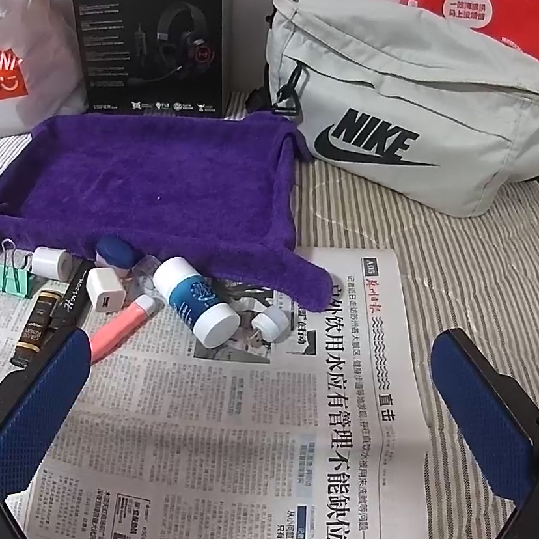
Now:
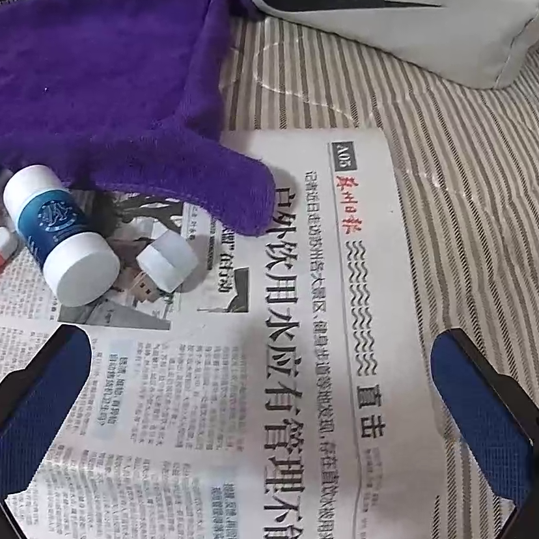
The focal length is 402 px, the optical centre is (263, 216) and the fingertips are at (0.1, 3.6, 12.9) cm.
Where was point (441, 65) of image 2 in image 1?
[435, 203]
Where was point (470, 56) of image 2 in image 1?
[455, 198]
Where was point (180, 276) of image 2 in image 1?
[278, 333]
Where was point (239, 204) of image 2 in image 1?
[310, 293]
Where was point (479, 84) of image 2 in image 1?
[461, 215]
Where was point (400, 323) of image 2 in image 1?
[402, 362]
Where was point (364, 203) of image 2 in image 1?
[382, 295]
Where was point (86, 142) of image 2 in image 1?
[212, 246]
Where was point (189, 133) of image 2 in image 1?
[285, 249]
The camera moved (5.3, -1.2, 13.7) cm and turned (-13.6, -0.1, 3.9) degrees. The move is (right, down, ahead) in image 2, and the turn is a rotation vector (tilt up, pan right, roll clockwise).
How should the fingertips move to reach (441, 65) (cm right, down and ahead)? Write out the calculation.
In image 1: (435, 203)
Lens distortion: too large to triangulate
Estimated depth ≈ 26.9 cm
Right of the camera ≈ 13.6 cm
Down from the camera ≈ -11.5 cm
From the fingertips = (right, down, depth) − fingertips = (13.6, -11.5, 26.9) − (0.1, 3.6, 12.9) = (13.5, -15.1, 14.0) cm
Is that point where the fingertips would close? no
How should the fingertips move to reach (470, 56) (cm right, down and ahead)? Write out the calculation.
In image 1: (455, 198)
Lens distortion: too large to triangulate
Estimated depth ≈ 24.9 cm
Right of the camera ≈ 15.2 cm
Down from the camera ≈ -11.8 cm
From the fingertips = (right, down, depth) − fingertips = (15.2, -11.8, 24.9) − (0.1, 3.6, 12.9) = (15.1, -15.4, 12.0) cm
Is that point where the fingertips would close? no
